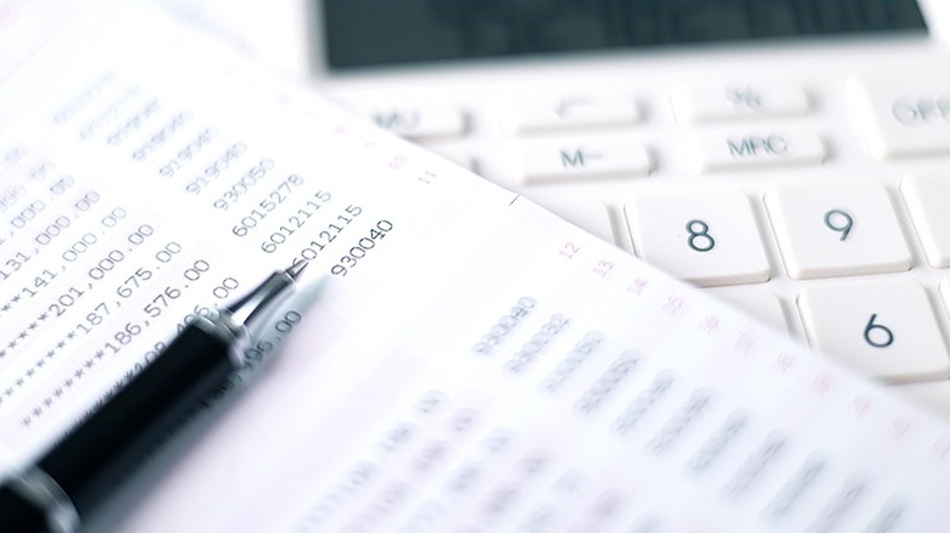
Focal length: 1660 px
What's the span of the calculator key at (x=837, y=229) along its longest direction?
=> 18 mm
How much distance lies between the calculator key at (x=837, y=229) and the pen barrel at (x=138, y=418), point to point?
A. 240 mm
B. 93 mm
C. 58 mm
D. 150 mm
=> B
